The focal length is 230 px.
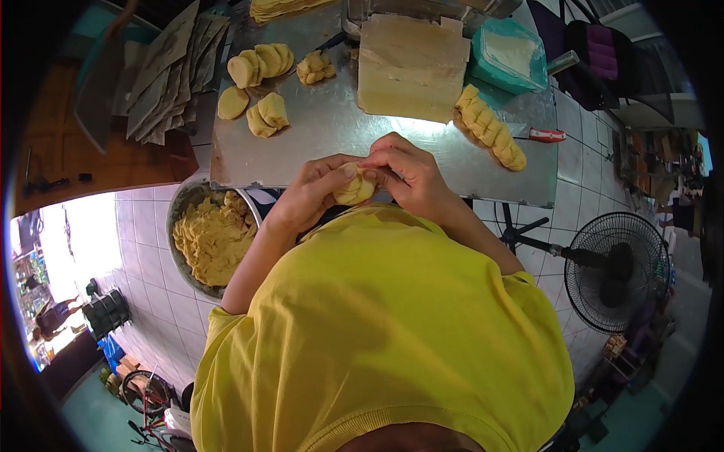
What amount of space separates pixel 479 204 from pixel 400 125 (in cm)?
78.9

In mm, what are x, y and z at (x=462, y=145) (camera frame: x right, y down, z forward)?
(166, -141, 355)

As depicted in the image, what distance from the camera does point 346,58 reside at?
0.329 m

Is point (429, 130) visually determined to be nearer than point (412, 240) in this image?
No

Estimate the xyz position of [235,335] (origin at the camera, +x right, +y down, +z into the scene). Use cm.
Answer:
(-12.3, 10.2, 17.7)

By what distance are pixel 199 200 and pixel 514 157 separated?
0.865 m

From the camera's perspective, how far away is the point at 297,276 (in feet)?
0.647

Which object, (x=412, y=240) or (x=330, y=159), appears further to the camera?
(x=330, y=159)

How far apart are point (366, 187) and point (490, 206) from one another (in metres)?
0.959

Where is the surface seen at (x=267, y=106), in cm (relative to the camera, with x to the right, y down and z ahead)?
(-15.2, -18.8, 29.9)

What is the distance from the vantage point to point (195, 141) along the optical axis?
88.4 centimetres

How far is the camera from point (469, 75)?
331mm

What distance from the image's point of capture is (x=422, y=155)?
234 mm

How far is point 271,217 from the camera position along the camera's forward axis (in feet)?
0.834

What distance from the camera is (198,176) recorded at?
54.7cm

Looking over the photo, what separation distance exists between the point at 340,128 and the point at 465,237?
0.253 metres

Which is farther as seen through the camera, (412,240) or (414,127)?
(414,127)

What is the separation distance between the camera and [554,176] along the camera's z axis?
3.252 ft

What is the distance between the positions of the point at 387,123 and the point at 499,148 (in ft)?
0.653

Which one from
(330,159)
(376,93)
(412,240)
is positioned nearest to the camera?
(412,240)

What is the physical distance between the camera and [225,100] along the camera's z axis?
30.9cm

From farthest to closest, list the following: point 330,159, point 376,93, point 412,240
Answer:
point 376,93 → point 330,159 → point 412,240

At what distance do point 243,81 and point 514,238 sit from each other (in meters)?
1.217
